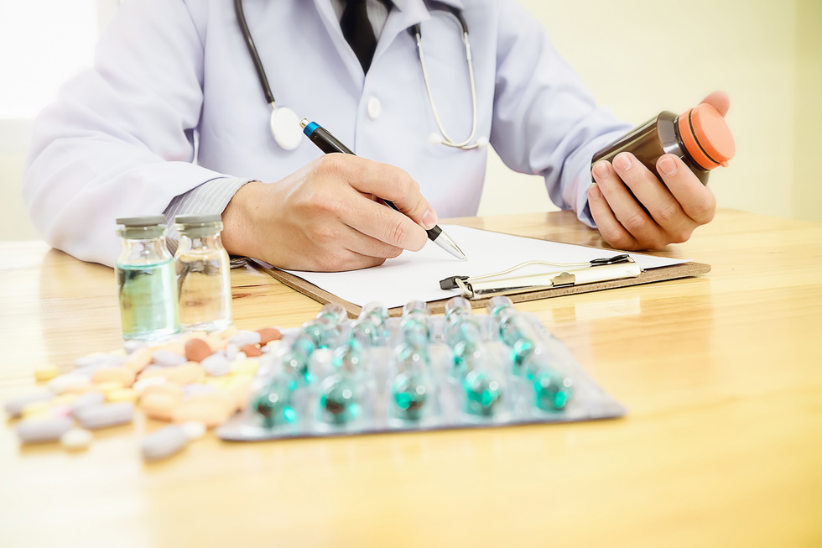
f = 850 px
Grasp planning: width of the medicine bottle seen at [678, 140]? Use a full sentence.

In reality, the medicine bottle seen at [678, 140] is 51 millimetres wide.

How much does the medicine bottle seen at [678, 140] measure along its longest side? Use a full sentence.

End to end, the medicine bottle seen at [678, 140] spans about 92 millimetres.

Measure longest side of the clipboard clip. Use a full sentence.

Taking its longest dimension, the clipboard clip measures about 109 millimetres.

Depth comparison between the blister pack and the black and silver pen seen at [340, 147]: which is farther? Use a full sentence.

Of the pair the blister pack and the black and silver pen seen at [340, 147], the one farther out is the black and silver pen.

